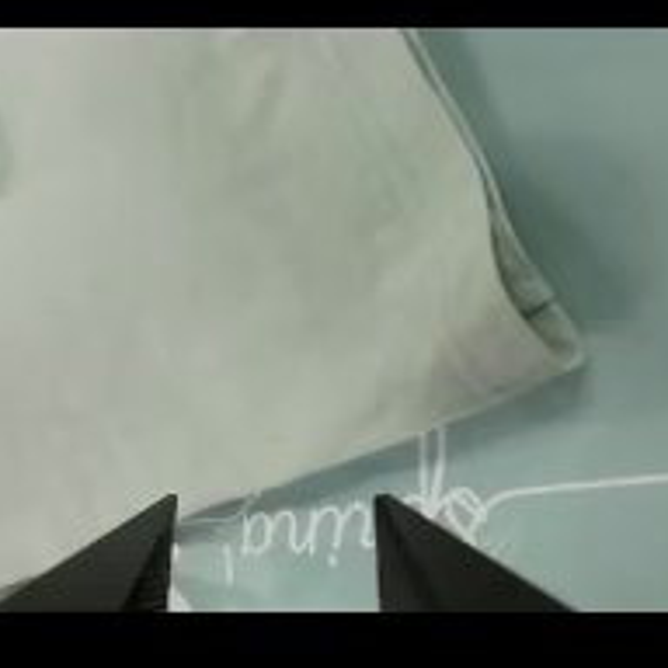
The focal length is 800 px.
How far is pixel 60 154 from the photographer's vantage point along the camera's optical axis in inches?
11.28

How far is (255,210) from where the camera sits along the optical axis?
0.803ft

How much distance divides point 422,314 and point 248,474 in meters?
0.098

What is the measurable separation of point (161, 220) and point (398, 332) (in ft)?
0.307

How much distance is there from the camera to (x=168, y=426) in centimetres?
29.7

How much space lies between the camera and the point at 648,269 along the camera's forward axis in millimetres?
189

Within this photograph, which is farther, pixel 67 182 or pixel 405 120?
pixel 67 182

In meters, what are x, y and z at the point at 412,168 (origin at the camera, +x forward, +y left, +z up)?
(0.213, -0.020, 0.043)

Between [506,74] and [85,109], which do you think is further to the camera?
[85,109]

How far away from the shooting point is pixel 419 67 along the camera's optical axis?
8.04 inches

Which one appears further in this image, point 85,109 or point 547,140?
point 85,109

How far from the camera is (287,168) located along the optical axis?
23.5 centimetres

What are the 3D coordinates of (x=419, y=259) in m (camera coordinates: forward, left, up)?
(0.219, -0.023, 0.020)

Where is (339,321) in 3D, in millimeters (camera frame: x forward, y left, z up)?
(241, -1, 4)

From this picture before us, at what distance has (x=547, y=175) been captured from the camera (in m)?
0.194

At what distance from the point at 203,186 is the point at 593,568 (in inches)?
6.30

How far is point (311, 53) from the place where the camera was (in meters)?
0.219

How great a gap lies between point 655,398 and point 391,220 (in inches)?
3.16

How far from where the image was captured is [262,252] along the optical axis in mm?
248

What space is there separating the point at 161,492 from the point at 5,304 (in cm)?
10.7

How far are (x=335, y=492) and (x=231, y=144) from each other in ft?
0.380
